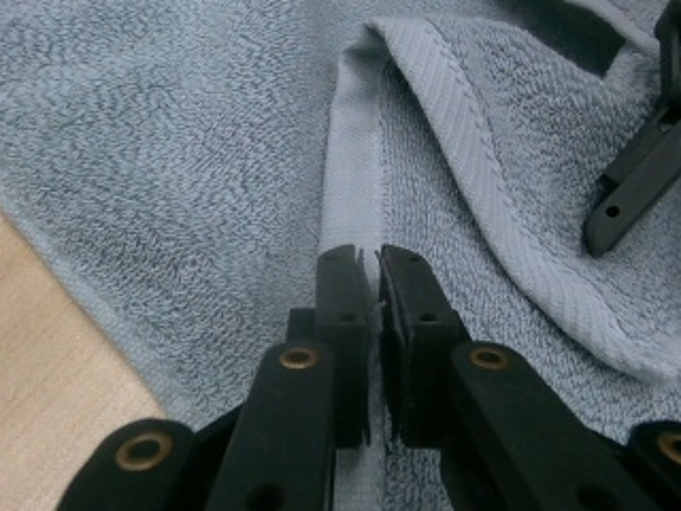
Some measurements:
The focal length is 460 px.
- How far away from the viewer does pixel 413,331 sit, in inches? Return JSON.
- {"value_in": 2.9}
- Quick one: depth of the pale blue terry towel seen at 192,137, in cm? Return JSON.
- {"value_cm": 11.7}
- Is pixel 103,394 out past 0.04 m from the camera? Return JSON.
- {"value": true}
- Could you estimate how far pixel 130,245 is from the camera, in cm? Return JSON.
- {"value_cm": 9.8}
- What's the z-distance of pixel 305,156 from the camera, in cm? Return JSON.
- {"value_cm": 12.6}
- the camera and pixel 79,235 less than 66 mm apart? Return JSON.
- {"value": false}
